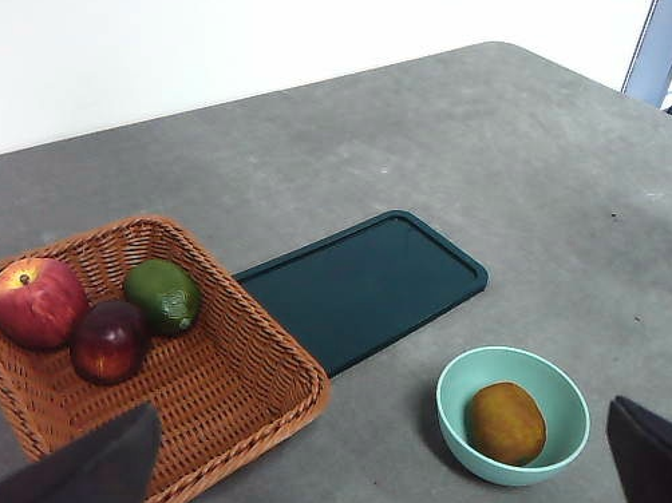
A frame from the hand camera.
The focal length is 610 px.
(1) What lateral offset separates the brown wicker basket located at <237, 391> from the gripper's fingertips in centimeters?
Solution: left: 12.7
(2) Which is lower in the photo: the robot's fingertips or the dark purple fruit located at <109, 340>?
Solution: the robot's fingertips
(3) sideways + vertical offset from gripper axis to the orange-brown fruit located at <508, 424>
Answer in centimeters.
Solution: right: 9.4, down: 20.9
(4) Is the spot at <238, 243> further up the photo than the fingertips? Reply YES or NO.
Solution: YES
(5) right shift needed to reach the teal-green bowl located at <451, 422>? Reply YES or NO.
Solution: YES
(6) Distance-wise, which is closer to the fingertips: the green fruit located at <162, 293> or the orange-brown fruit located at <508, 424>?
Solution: orange-brown fruit
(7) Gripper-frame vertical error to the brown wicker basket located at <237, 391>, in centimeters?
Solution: down: 20.5
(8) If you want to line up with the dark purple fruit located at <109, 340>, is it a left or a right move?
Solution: left
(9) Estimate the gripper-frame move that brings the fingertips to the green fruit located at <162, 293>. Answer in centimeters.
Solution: left: 19.3, down: 13.0, forward: 37.8
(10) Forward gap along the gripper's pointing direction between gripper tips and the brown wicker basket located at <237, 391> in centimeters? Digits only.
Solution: 34.2
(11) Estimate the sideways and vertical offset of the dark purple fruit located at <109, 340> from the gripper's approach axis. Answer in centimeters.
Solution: left: 21.8, down: 14.7
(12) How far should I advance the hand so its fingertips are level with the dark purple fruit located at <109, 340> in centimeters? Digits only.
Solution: 32.3
